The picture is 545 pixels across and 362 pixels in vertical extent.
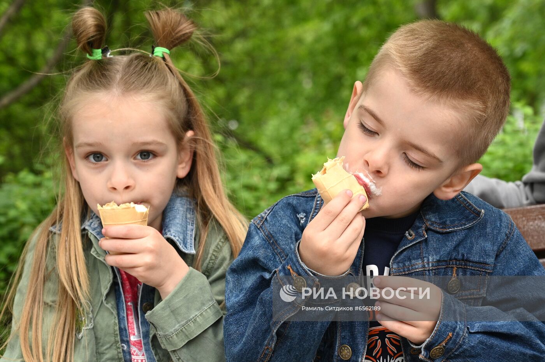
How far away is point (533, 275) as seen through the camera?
6.83 ft

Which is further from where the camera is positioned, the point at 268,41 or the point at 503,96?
the point at 268,41

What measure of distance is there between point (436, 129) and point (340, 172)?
0.36 metres

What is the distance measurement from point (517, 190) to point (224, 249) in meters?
1.64

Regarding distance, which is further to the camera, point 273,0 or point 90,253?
point 273,0

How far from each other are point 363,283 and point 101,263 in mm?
1137

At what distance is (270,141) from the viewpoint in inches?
405

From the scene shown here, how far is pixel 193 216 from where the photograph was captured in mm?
2465

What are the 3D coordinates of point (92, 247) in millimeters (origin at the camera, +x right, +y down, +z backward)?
(-794, 296, -2354)

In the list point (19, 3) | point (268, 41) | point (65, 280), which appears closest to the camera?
point (65, 280)

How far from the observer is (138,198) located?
218cm

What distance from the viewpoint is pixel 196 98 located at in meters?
2.55

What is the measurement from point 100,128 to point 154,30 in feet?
2.00

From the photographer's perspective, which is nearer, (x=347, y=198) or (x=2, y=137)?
(x=347, y=198)

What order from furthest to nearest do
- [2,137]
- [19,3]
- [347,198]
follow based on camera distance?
[2,137]
[19,3]
[347,198]

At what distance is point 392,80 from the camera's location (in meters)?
1.89

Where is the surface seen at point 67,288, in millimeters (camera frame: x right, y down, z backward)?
(-856, 448, -2219)

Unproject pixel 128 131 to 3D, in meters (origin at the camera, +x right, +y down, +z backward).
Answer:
(-0.58, -0.20, -2.16)

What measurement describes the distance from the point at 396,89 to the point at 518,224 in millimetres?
1191

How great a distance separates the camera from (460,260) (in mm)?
2078

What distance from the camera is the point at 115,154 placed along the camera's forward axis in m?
2.16

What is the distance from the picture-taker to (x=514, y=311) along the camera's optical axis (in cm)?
204

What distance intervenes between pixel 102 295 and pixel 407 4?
961 centimetres
